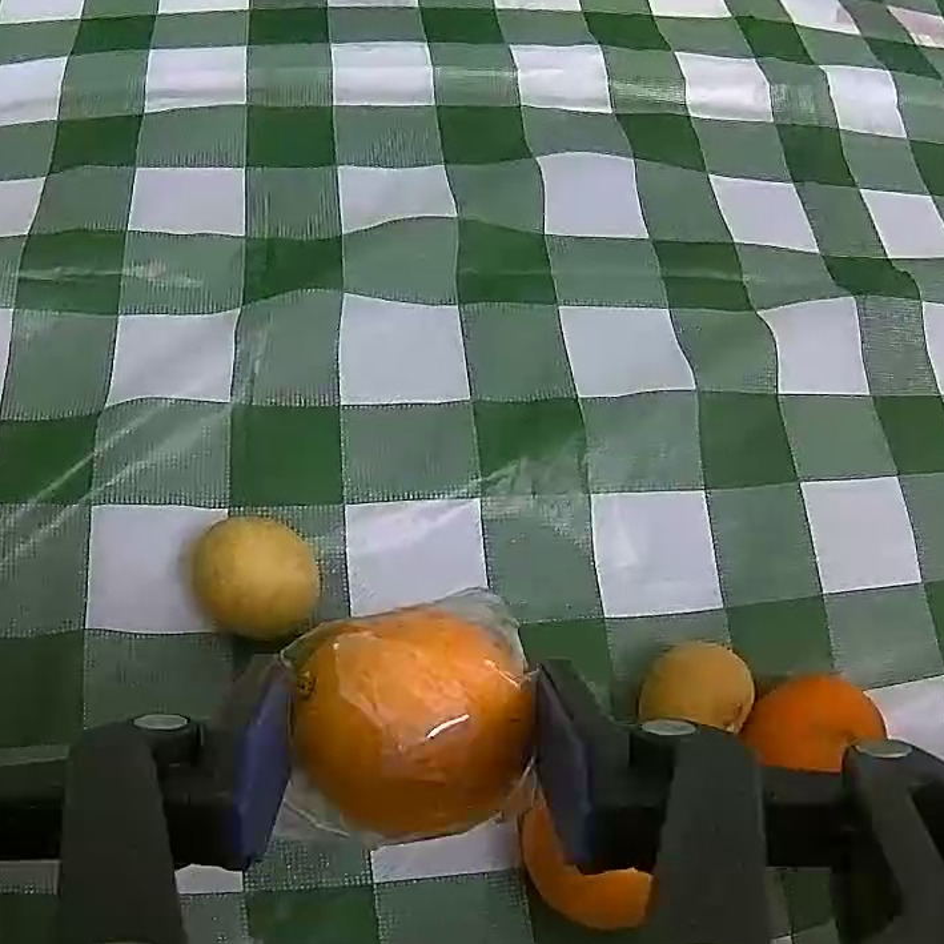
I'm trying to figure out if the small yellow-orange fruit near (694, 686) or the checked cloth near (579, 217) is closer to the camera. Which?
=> The small yellow-orange fruit
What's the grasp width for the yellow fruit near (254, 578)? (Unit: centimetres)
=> 3 centimetres
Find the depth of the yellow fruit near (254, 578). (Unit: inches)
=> 8 inches
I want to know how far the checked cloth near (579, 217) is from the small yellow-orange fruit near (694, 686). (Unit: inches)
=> 6 inches
